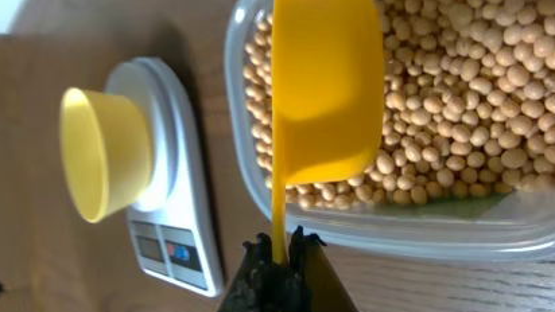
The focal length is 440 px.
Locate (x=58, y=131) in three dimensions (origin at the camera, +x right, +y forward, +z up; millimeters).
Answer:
(-383, 756, 44)

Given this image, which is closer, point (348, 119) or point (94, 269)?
point (348, 119)

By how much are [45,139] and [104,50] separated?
1.279 ft

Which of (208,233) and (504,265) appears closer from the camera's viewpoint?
(504,265)

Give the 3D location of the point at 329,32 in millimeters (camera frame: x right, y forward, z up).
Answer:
(13, 105, 30)

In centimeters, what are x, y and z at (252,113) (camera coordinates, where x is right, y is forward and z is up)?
(-1.2, 21.0, 2.1)

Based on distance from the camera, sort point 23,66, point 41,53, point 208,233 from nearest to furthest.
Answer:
point 208,233 < point 41,53 < point 23,66

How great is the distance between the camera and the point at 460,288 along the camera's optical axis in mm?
220

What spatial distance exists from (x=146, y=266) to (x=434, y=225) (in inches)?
15.49

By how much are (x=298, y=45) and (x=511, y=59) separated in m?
0.08

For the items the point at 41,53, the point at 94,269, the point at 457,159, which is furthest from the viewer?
the point at 41,53

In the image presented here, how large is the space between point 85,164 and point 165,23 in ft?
0.53

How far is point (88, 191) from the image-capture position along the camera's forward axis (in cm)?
41.9

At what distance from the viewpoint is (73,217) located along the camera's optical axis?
2.445 feet

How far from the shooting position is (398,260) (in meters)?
0.25

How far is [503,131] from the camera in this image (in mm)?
153

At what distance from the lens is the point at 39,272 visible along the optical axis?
1038 millimetres

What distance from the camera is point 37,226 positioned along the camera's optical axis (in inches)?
39.44

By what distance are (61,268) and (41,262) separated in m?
0.19

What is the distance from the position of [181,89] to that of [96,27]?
9.97 inches

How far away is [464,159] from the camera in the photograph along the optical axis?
163 millimetres

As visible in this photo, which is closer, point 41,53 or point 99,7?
point 99,7

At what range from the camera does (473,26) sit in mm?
149
